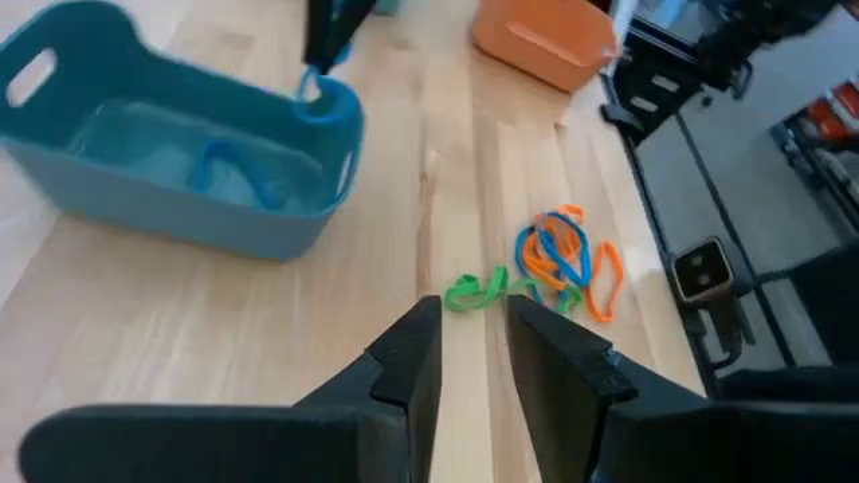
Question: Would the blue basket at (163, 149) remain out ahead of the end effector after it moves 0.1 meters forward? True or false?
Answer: true

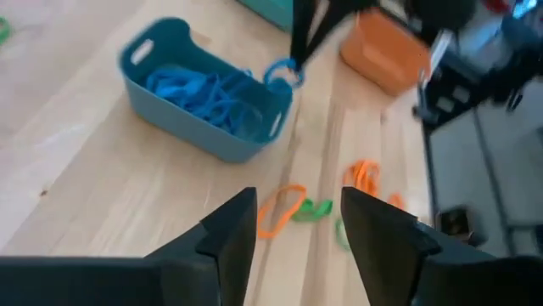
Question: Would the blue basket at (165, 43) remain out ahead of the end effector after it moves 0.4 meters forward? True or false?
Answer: false

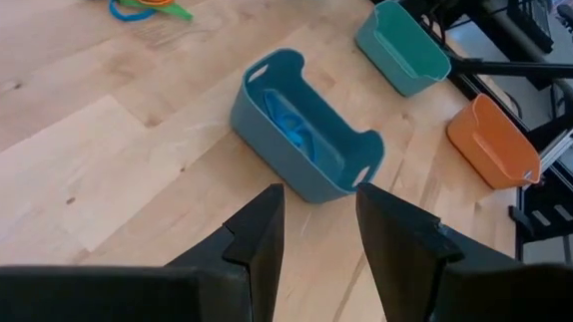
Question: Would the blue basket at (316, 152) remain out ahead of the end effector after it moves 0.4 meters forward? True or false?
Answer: false

